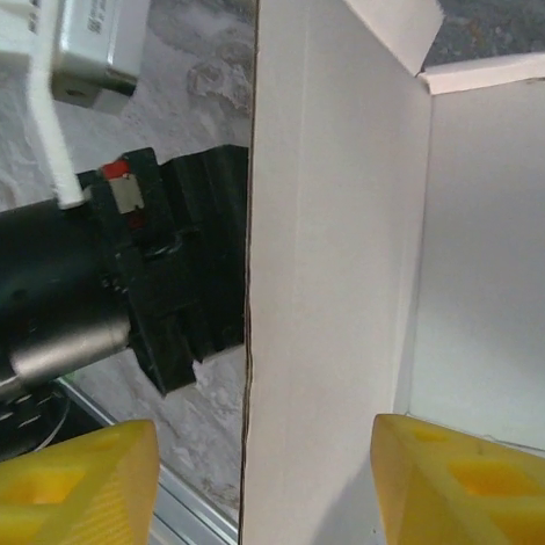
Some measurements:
**Question:** Which direction, left or right, aligns the end effector with the box at (440, 244)?
**Answer:** right

**Question:** What advance is still needed to bring the fingertips level with the box at (440, 244) in inches? Roughly is fine.
**Answer:** 6 in

